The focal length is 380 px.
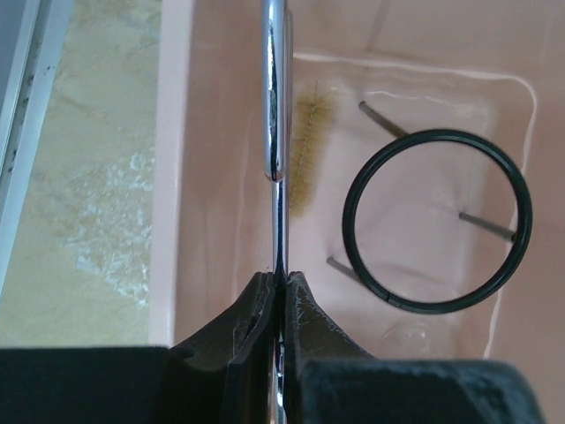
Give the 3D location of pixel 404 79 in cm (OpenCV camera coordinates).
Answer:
(8.8, -9.5, 26.9)

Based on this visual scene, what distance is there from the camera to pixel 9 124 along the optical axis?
1.015 feet

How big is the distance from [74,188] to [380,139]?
23.6cm

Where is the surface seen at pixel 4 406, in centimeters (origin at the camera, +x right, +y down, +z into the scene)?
(-2.2, 1.5, 3.1)

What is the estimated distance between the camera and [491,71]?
0.236 meters

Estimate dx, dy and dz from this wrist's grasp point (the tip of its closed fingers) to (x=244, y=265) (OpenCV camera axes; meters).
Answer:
(-0.027, 0.013, 0.131)

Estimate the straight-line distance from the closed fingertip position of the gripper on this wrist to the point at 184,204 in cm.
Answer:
5.0

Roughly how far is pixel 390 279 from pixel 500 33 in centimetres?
18.0

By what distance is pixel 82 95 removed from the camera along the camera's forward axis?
287 mm

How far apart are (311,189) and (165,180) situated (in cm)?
15.0

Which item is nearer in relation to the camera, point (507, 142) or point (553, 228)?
point (553, 228)

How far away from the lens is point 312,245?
0.953ft

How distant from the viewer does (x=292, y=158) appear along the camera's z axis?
0.277m

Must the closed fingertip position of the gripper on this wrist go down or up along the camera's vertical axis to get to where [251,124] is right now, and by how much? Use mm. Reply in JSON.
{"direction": "up", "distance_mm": 84}

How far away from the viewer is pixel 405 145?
15.6 centimetres

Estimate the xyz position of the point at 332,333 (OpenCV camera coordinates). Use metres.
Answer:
(0.011, 0.027, 0.085)

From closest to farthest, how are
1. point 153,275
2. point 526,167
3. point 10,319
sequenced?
point 153,275, point 526,167, point 10,319

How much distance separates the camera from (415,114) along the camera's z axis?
0.890 ft

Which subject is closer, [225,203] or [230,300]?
[225,203]

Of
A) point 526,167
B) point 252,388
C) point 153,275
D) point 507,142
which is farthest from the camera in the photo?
point 507,142

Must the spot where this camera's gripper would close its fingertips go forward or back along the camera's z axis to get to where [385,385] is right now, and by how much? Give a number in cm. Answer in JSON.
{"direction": "back", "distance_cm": 11.7}

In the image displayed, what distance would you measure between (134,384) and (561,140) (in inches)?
9.85

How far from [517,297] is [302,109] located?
19.0 centimetres

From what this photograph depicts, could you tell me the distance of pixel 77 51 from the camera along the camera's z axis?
0.283 meters

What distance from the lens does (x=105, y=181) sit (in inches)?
11.65

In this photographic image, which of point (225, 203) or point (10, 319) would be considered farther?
point (10, 319)

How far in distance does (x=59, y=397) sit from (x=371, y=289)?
148 mm
